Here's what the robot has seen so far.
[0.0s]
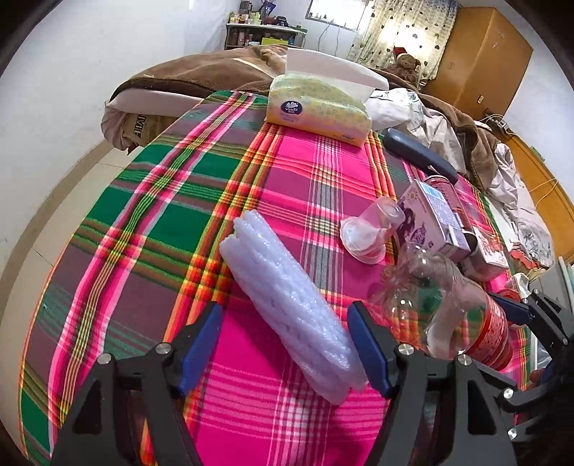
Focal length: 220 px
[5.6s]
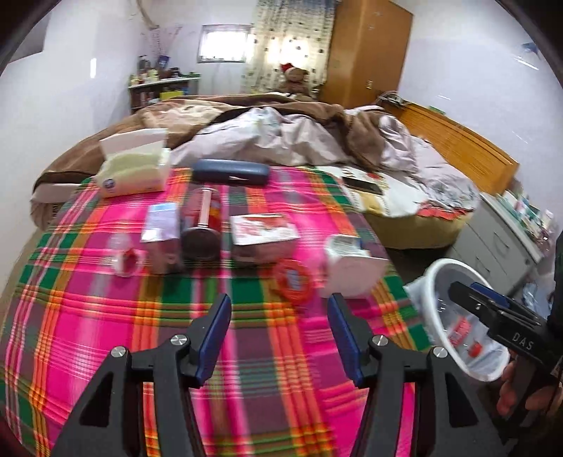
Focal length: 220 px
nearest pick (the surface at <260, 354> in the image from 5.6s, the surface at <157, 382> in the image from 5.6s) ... the surface at <157, 382> in the image from 5.6s
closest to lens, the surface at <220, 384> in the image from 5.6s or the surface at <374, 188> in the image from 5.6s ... the surface at <220, 384> in the image from 5.6s
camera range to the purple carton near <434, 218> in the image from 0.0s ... 13.4 centimeters
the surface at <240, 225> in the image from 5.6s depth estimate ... 24.5 centimeters
